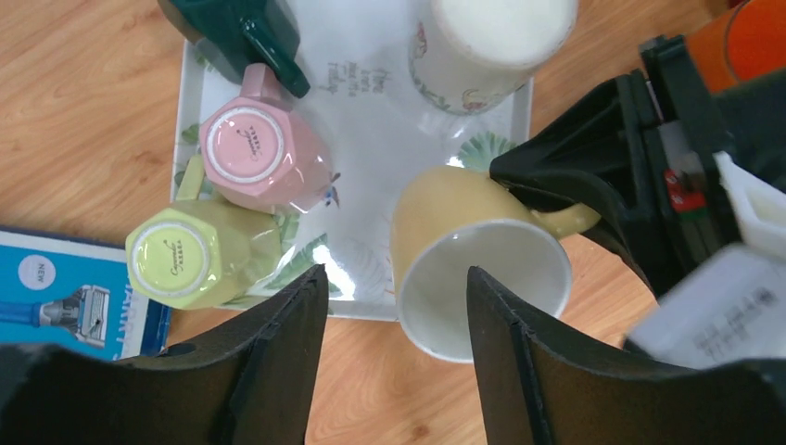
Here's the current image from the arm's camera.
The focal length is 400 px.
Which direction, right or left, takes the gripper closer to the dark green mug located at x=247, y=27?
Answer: Left
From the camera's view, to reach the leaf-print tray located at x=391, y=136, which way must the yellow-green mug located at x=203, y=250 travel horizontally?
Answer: Right
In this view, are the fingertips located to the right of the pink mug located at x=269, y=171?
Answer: Yes
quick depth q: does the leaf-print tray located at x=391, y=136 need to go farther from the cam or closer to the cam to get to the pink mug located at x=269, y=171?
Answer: Closer
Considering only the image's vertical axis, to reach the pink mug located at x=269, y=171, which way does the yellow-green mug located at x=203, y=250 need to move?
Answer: Up
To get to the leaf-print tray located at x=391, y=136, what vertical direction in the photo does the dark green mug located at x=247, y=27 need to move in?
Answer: Down
